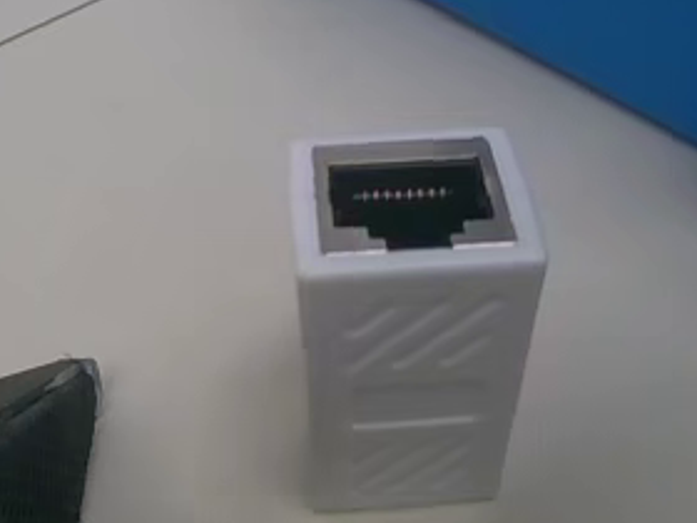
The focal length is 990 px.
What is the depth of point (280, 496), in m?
0.101
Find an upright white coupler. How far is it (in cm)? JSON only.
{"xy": [414, 322], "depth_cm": 8.2}
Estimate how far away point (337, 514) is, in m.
0.099
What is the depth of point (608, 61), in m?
0.140
